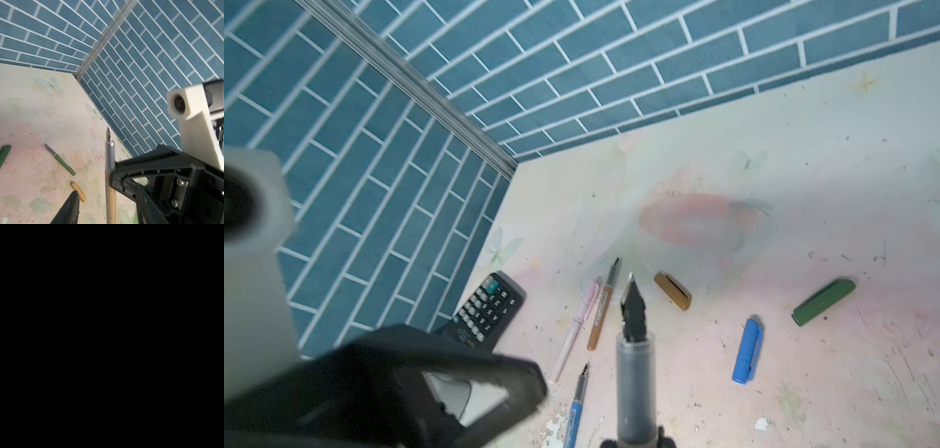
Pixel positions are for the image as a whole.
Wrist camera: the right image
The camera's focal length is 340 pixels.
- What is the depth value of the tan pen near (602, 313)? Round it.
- That's 43 cm.
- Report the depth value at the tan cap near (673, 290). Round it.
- Roughly 37 cm.
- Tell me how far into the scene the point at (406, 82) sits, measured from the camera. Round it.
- Somewhere near 70 cm.
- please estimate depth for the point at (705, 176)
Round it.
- The depth is 44 cm.
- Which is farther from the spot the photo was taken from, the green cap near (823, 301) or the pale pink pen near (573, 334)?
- The pale pink pen, by depth.
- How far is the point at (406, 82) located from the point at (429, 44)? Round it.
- My estimate is 10 cm.
